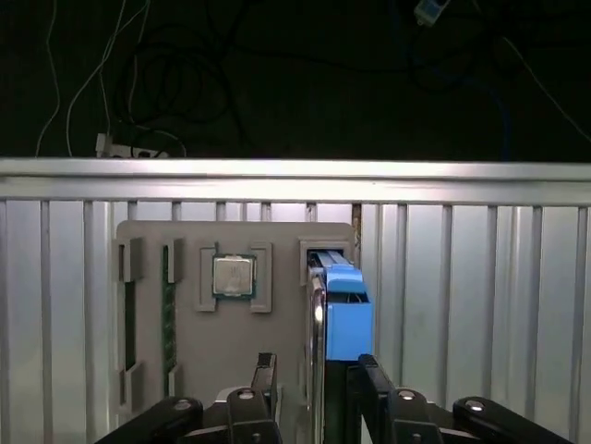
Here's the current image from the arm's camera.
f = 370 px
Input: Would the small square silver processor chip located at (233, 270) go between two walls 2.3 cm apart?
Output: nope
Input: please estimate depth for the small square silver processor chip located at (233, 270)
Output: Its depth is about 30.4 cm.
